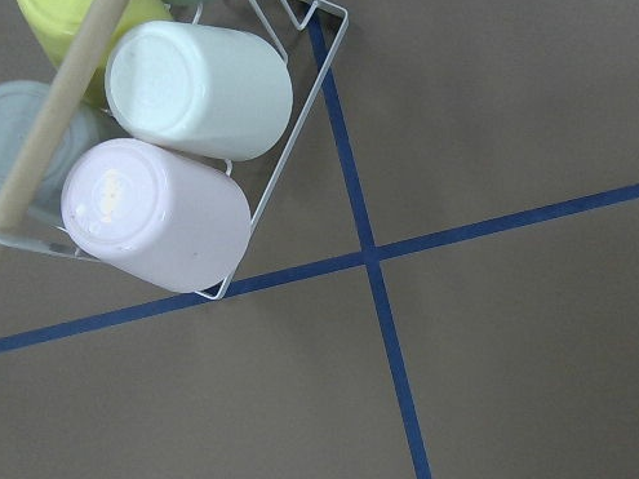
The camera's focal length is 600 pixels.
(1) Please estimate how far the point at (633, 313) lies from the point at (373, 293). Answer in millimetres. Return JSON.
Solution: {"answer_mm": 176}
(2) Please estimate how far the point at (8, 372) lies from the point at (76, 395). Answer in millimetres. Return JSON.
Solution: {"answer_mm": 53}
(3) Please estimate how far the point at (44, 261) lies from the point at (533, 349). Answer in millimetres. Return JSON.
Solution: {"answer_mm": 350}
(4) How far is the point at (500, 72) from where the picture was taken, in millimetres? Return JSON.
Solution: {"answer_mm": 424}
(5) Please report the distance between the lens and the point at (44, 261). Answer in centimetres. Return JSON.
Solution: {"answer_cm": 43.8}
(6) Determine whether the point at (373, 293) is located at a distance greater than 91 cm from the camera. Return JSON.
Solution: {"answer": false}
